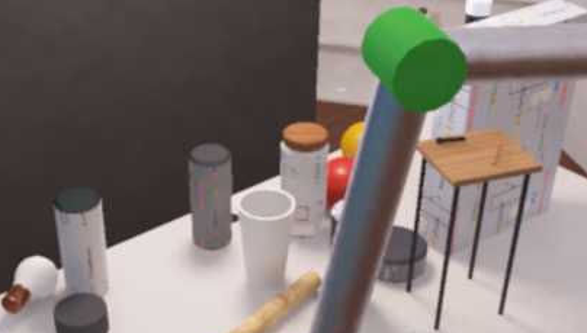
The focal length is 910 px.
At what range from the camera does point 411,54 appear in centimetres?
62.8

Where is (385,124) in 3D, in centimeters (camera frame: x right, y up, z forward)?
(6.8, 3.1, 67.0)

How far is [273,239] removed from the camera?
3.517 ft

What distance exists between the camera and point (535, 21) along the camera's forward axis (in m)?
1.11

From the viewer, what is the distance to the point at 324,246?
120.2cm

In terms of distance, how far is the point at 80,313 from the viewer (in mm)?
1024

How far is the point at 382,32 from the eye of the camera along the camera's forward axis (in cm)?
66.0

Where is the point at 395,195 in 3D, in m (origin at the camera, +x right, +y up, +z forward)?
(0.079, -0.022, 0.699)

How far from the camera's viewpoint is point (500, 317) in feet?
3.56

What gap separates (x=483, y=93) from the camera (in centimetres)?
108.2

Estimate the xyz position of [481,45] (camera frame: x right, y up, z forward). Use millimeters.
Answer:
(136, 87, 665)

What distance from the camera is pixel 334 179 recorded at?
1.23 meters
